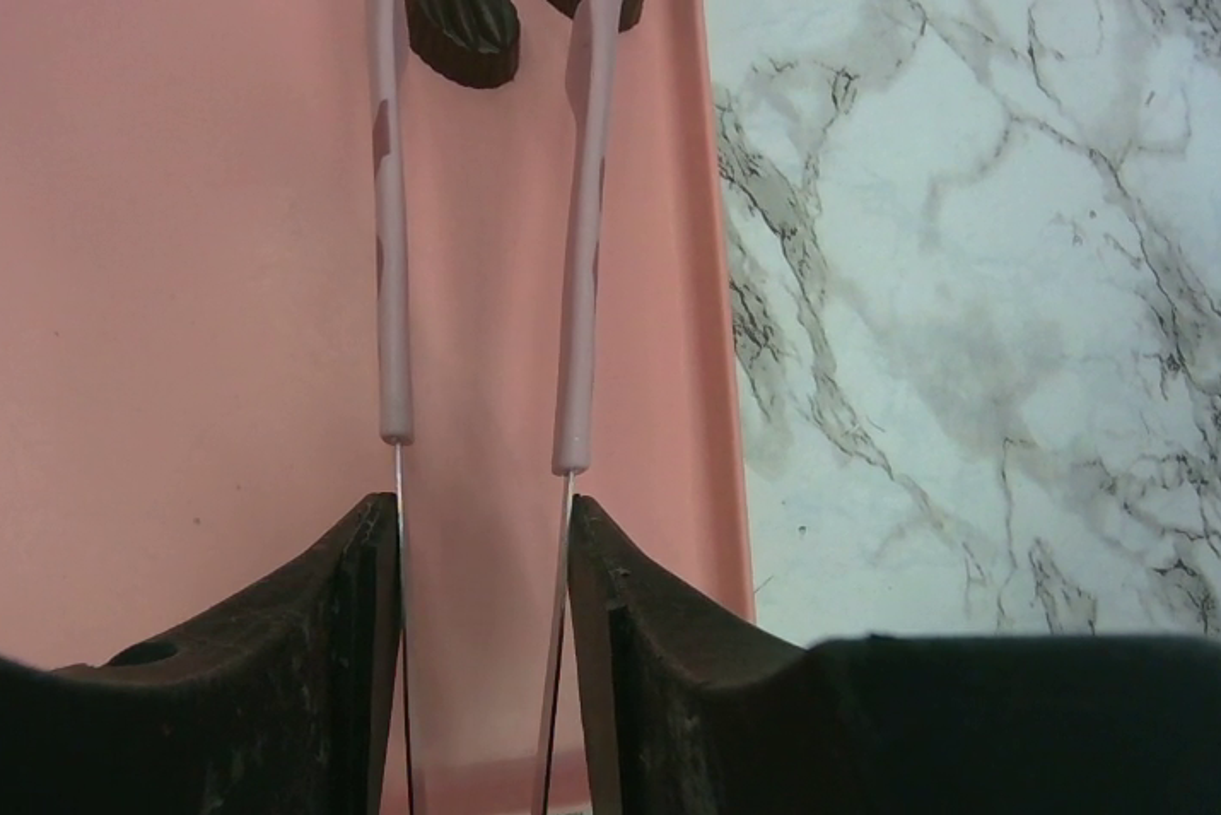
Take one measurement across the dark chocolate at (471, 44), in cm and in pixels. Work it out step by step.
Actual span ≈ 2.9 cm
Edges: (410, 44), (518, 44)
Span in pixels = 518 - 410 = 108 px
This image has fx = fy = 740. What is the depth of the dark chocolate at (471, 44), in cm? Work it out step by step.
Depth = focal length · actual span / span in pixels = 740 · 2.9 / 108 = 19.9 cm
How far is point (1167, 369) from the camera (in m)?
0.23
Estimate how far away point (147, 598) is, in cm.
17.6
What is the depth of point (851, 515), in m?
0.21
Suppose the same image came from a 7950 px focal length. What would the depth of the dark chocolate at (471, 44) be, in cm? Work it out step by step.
Depth = focal length · actual span / span in pixels = 7950 · 2.9 / 108 = 213.5 cm
